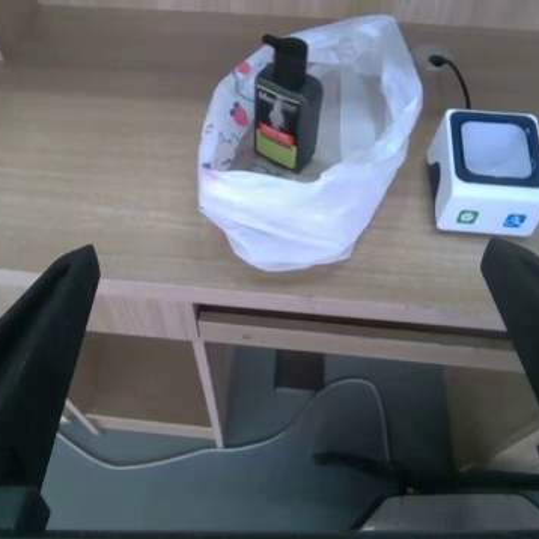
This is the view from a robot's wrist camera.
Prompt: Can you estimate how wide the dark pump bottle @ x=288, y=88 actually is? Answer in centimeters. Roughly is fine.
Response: 6 cm.

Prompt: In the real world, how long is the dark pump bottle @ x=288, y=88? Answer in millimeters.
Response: 129 mm.

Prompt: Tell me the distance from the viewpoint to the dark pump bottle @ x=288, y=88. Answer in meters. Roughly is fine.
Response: 0.46 m.

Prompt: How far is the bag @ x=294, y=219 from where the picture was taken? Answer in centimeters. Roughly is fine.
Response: 41 cm.

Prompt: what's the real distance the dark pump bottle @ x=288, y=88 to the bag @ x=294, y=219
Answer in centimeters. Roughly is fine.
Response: 14 cm.

